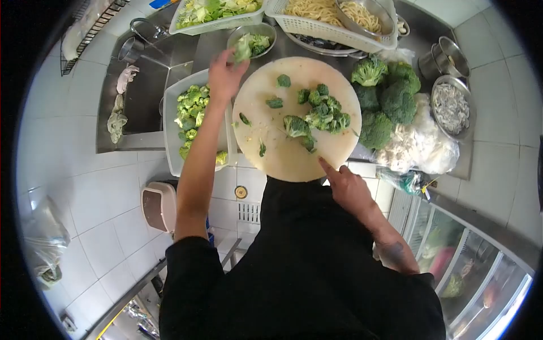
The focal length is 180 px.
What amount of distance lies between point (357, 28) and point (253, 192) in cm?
135.2

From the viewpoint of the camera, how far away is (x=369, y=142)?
1.619 feet

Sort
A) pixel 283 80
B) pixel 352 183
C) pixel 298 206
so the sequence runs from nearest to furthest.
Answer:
pixel 352 183
pixel 283 80
pixel 298 206

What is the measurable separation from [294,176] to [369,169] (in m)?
1.115

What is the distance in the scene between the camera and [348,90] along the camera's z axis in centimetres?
43.7

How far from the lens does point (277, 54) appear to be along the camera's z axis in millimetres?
576

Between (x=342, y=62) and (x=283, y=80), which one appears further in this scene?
(x=342, y=62)

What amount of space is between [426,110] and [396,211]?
109.4 centimetres

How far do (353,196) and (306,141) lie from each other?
18.8 centimetres

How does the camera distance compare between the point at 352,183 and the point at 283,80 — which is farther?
the point at 283,80

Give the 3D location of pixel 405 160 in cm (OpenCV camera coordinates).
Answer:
(40.5, -4.9, 49.0)

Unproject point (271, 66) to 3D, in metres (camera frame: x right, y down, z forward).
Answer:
(-0.040, -0.309, 0.435)

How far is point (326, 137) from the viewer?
18.00 inches

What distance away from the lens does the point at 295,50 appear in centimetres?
58.4

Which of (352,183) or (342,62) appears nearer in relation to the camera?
(352,183)

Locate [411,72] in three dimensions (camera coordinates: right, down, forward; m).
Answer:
(0.390, -0.316, 0.365)

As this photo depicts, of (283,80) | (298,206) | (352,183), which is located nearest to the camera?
(352,183)

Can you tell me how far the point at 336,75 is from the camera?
16.99 inches

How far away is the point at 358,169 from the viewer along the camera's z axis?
1409mm

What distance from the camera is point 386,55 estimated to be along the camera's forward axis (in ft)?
1.337

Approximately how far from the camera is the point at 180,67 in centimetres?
85.5

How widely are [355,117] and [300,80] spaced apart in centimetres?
18.7

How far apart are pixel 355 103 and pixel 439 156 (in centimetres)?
38.6
